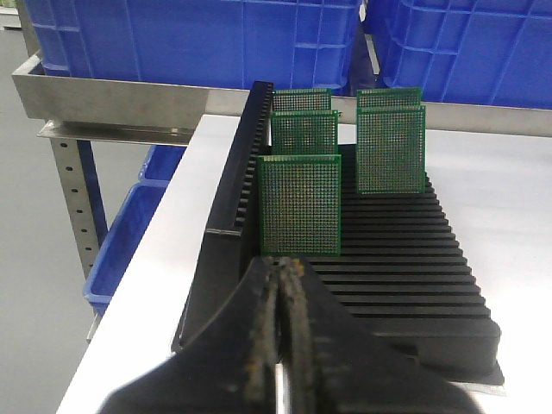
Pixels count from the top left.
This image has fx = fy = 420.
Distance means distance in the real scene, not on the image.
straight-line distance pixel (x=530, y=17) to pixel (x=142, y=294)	510 millimeters
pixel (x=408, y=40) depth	521 millimeters
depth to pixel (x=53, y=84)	566 millimeters
